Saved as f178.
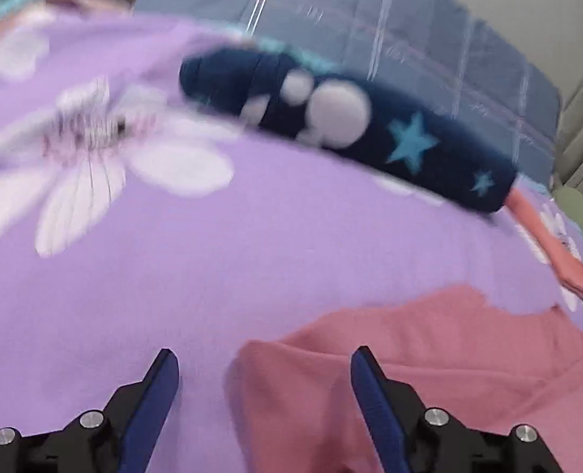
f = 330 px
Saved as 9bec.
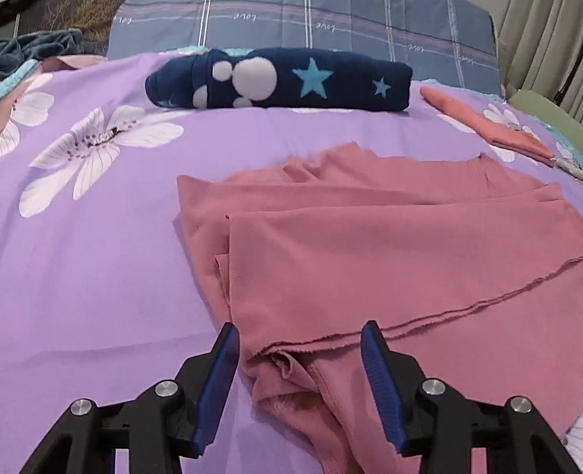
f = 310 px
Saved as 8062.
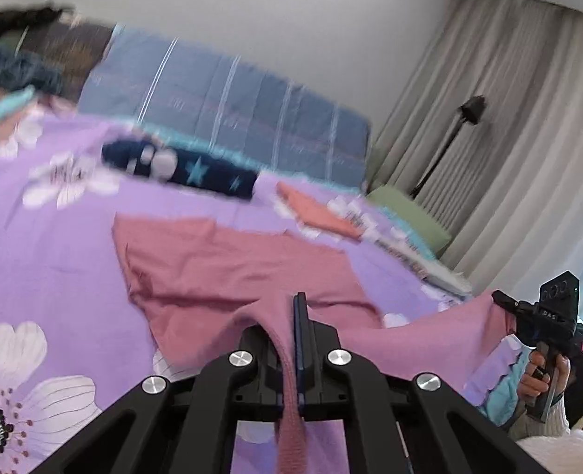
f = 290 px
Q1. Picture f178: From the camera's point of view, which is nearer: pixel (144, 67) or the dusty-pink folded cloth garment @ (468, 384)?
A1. the dusty-pink folded cloth garment @ (468, 384)

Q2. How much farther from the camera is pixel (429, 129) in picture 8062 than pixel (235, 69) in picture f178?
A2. 125.4 cm

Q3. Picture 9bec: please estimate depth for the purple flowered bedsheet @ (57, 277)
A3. 16.3 cm

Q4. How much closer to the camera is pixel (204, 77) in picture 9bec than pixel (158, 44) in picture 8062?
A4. 55.7 cm

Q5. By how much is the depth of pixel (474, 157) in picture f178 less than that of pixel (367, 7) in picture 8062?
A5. 98.1 cm

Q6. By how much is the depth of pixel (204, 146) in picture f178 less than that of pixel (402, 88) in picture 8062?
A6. 148.3 cm

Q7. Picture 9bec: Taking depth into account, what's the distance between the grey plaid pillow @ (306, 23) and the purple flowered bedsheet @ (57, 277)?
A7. 93.2 cm

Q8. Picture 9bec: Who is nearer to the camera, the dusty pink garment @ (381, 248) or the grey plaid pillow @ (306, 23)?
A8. the dusty pink garment

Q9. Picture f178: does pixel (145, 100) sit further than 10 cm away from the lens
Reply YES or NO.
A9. YES

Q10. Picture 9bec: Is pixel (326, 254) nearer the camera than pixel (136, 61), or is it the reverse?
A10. pixel (326, 254)

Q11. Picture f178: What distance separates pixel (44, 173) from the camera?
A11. 17.7 cm

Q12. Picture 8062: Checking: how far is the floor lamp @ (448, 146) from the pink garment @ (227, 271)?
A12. 154.3 cm

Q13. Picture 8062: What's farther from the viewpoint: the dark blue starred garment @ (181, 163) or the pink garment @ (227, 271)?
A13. the dark blue starred garment

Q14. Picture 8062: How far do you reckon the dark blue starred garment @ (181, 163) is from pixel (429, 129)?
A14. 153.3 cm

